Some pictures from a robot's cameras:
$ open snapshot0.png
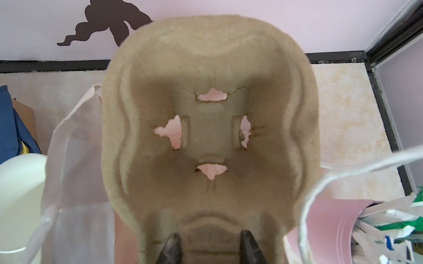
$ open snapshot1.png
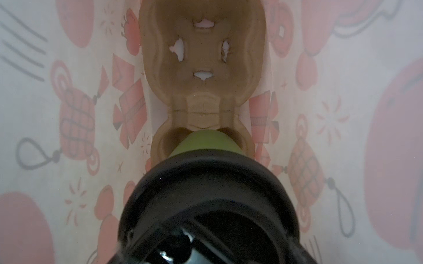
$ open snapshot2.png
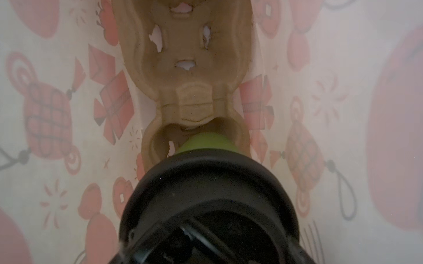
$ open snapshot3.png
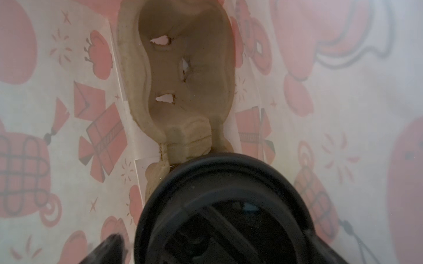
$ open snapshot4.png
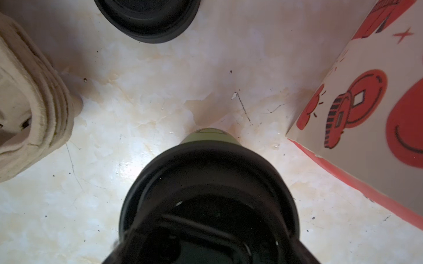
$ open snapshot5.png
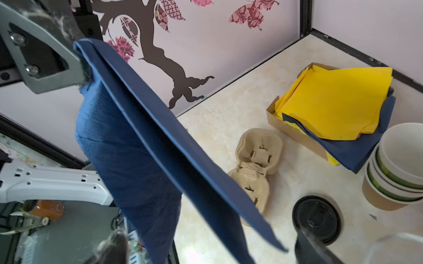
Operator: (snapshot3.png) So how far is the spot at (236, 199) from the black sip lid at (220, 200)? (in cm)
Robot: 0.7 centimeters
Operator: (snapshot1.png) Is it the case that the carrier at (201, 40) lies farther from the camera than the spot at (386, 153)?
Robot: yes
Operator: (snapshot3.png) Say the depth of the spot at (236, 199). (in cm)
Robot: 8.5 centimeters
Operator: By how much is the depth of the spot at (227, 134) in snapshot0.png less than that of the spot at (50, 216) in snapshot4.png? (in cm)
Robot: 8.0 centimeters
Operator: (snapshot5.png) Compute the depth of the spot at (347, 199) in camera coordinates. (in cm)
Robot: 41.7 centimeters
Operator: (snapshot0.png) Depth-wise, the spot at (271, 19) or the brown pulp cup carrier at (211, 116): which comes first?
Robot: the brown pulp cup carrier at (211, 116)
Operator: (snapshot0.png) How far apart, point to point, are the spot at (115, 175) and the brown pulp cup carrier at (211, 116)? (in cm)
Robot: 6.9 centimeters
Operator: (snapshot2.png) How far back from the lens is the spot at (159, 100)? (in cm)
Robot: 13.8 centimeters
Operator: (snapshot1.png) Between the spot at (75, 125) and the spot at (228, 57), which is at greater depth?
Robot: the spot at (228, 57)
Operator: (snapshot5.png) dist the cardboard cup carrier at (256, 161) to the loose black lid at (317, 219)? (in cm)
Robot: 17.2 centimeters
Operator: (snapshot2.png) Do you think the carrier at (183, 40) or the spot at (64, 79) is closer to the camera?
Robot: the spot at (64, 79)
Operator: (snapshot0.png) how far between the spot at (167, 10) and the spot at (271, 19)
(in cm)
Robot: 21.2 centimeters
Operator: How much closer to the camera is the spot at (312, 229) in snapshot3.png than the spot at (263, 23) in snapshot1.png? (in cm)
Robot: 5.4 centimeters
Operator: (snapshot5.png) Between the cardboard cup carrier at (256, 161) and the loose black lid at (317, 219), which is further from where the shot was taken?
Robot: the cardboard cup carrier
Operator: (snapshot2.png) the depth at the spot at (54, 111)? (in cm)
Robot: 9.6 centimeters
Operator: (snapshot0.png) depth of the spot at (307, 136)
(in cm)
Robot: 9.5 centimeters
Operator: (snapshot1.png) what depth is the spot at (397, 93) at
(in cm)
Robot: 6.4 centimeters
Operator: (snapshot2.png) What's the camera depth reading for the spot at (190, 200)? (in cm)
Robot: 7.1 centimeters
